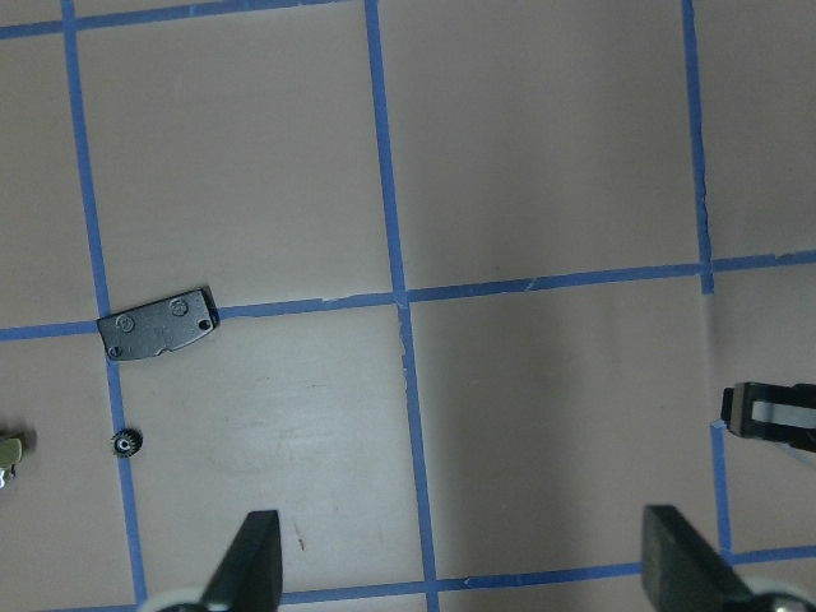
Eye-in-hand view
Query: What advance is still needed to bring the fingertips level with the small black toothed bearing gear at 125,443?
Result: 12.1 inches
Query: Left/right offset of the small black toothed bearing gear at 125,443 with respect to the end effector?
Result: left: 9.7 inches
